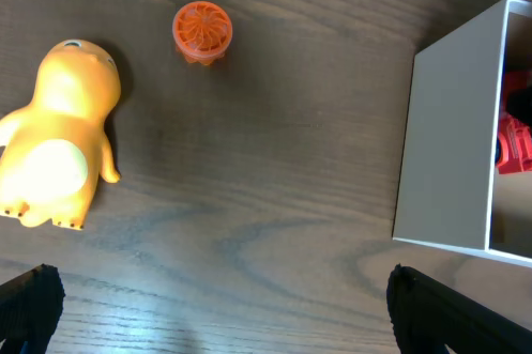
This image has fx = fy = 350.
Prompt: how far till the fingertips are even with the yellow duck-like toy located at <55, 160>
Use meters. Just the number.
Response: 0.14

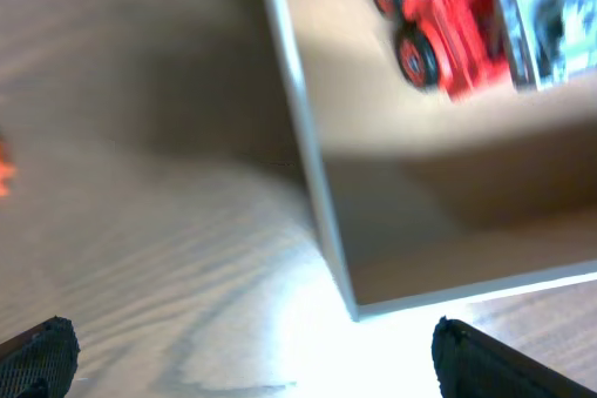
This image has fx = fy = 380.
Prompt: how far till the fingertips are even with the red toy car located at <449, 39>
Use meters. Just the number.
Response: 0.12

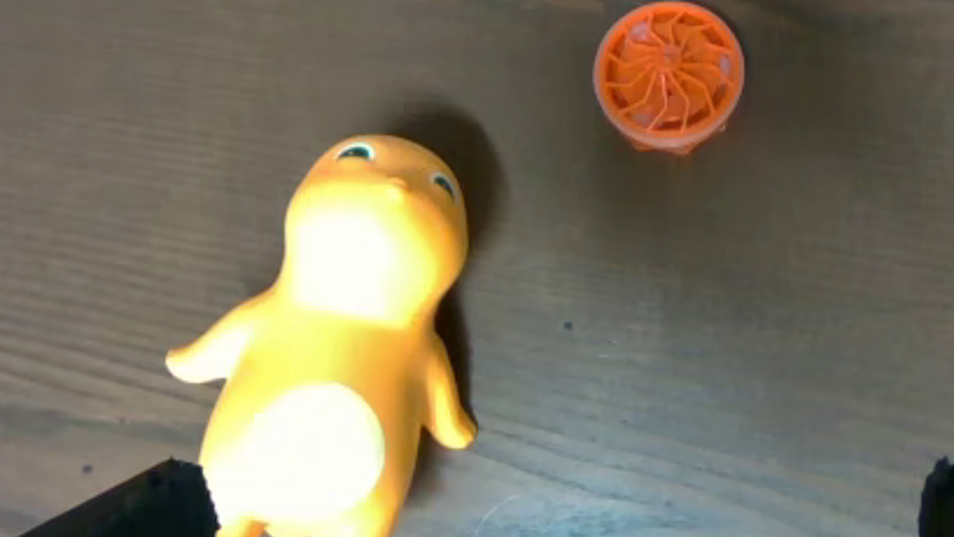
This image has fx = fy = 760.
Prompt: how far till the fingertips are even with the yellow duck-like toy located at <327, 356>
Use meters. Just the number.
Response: 0.12

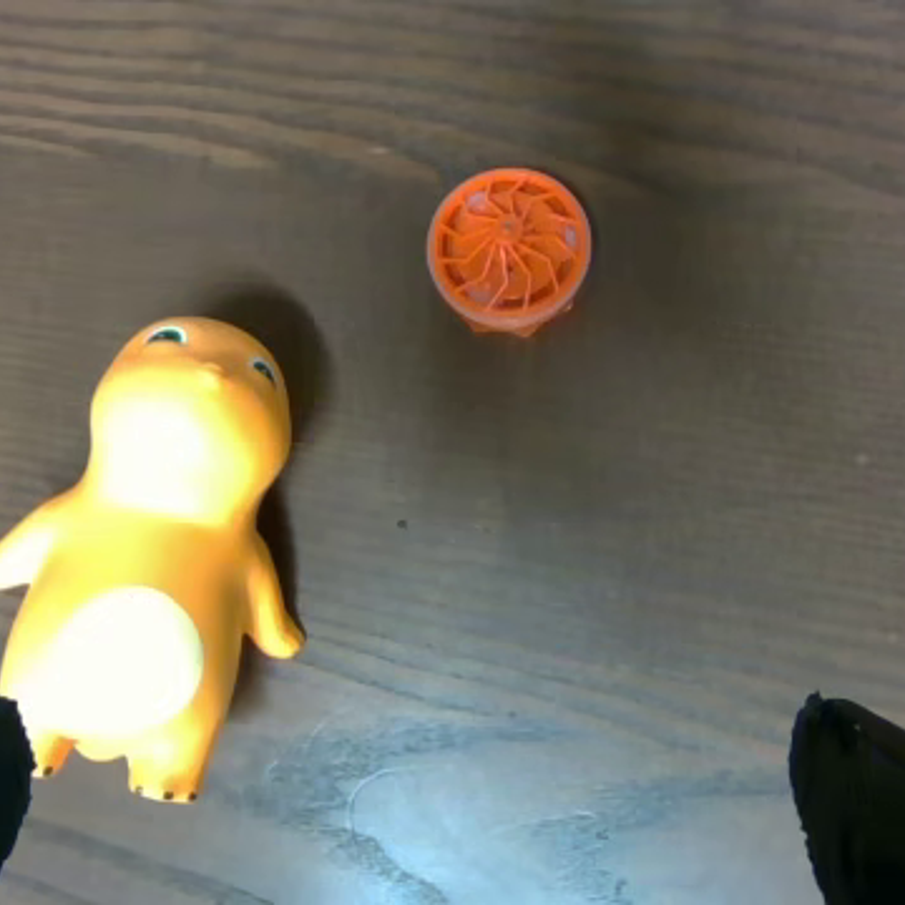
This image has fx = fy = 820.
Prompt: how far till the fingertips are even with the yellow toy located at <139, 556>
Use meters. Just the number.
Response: 0.12

